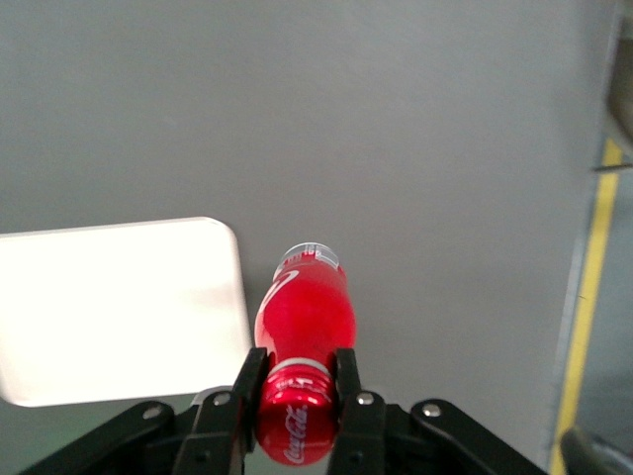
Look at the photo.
the coke bottle depth value (cm): 16.9
depth of point <554, 194> (cm): 53.7
the tray near <119, 307> range from camera (cm): 55.4
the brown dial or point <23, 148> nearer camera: brown dial not found
